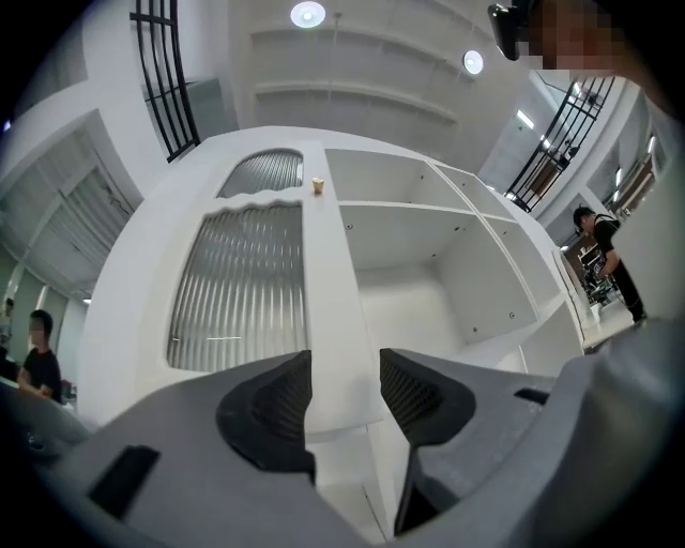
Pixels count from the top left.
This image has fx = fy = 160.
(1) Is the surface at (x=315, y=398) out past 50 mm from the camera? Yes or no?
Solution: yes
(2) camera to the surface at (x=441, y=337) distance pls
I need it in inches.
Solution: About 16.6 in from the camera.
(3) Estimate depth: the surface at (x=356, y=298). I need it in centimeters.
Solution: 17.8 cm from the camera.
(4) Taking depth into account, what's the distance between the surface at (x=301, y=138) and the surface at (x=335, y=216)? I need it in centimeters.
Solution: Looks like 147.1 cm.
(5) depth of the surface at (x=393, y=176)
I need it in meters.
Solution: I'd estimate 0.559 m.
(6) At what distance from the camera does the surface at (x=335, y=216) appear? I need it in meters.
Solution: 0.243 m from the camera.
